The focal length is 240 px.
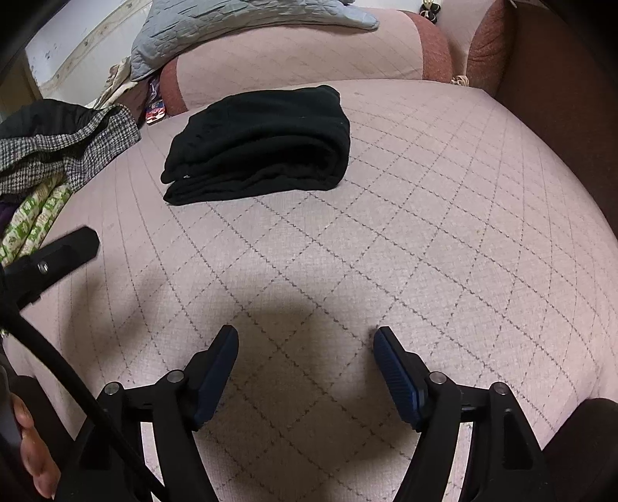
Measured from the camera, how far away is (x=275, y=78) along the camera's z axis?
44.0 cm

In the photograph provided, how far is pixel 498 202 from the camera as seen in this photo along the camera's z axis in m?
0.158

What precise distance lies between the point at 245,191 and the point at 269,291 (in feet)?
0.353

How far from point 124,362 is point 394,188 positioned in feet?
0.858

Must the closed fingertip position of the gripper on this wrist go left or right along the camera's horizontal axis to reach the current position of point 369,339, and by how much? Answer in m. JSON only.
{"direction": "right", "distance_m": 0.035}

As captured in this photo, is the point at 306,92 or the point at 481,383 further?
the point at 306,92

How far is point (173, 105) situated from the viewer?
1.582 feet

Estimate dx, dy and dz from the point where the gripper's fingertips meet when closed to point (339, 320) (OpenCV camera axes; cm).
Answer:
(1.9, -0.5, 0.4)

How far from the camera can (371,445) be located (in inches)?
3.65

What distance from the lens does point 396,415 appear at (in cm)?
9.9

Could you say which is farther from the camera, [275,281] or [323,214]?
[323,214]

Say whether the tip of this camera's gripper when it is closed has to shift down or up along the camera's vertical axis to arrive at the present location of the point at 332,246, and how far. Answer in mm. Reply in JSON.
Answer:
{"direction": "up", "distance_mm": 50}

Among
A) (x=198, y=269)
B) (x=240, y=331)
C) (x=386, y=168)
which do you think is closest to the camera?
(x=240, y=331)

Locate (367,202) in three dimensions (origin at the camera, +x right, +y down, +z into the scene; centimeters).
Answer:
(5.0, -5.1, 18.3)

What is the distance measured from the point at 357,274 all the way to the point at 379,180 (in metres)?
0.100

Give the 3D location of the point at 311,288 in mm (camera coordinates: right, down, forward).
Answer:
(4, 14, 149)

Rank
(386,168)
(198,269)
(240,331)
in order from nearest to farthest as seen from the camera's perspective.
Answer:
(240,331)
(198,269)
(386,168)

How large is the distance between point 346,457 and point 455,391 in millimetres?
70

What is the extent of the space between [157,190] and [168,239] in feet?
0.363

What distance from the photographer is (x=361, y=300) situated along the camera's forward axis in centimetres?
13.8

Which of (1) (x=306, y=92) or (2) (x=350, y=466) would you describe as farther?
(1) (x=306, y=92)

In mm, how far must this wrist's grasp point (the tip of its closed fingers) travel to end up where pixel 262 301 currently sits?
36

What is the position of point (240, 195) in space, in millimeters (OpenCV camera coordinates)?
(-60, -66, 211)

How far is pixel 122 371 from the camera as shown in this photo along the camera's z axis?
0.127 meters

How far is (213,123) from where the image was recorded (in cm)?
22.7

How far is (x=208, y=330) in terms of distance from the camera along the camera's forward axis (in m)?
0.141

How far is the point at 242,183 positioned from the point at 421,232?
0.158 metres
